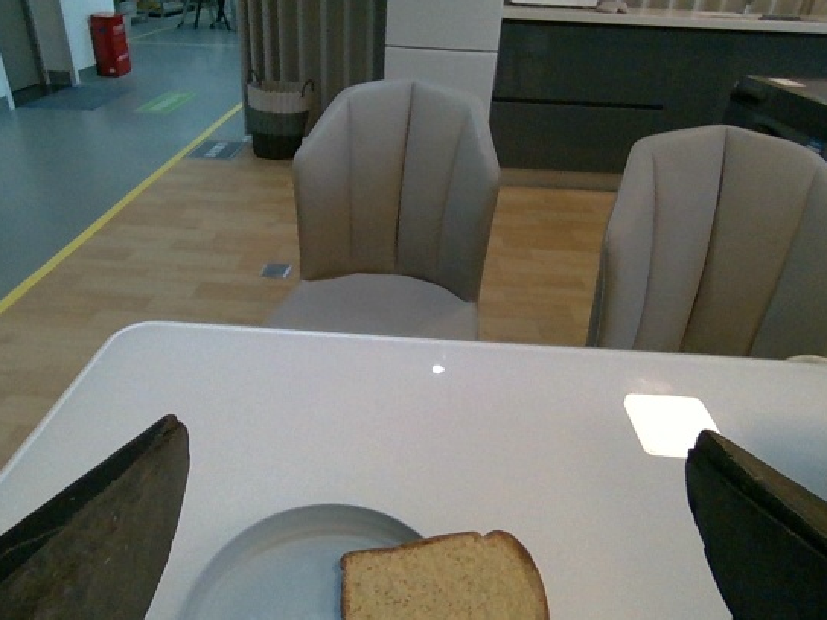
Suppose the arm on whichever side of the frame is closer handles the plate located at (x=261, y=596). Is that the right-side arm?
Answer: No
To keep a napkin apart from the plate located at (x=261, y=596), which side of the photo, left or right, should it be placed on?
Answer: Right
